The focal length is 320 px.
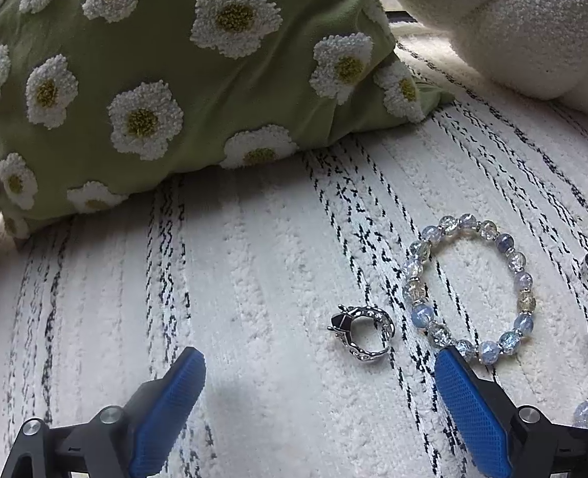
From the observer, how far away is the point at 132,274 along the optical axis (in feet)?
0.55

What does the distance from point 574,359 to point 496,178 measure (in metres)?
0.12

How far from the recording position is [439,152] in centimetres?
18.6

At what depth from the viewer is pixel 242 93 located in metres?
0.16

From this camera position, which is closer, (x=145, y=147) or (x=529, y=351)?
(x=529, y=351)

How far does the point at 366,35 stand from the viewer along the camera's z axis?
0.16m

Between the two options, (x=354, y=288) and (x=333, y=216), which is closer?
(x=354, y=288)

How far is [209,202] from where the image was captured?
191mm

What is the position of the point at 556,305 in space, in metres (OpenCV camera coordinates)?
(0.128, 0.030, 0.112)

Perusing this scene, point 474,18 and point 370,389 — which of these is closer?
point 370,389

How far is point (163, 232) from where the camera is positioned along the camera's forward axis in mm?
184

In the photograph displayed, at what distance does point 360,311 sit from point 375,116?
0.436ft

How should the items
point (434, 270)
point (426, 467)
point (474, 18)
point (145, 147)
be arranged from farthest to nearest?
1. point (474, 18)
2. point (145, 147)
3. point (434, 270)
4. point (426, 467)

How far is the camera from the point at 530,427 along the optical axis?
53 mm

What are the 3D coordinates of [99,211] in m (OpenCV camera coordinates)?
(-0.153, -0.025, 0.213)

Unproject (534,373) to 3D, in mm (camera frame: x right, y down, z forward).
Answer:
(103, 57, 97)

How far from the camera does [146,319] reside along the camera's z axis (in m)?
0.15

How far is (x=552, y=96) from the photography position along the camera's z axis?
200 mm

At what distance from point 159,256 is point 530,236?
21.1cm

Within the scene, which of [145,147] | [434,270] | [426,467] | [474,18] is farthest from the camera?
[474,18]

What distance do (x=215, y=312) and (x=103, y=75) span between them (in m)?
0.15

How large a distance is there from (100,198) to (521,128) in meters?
0.32
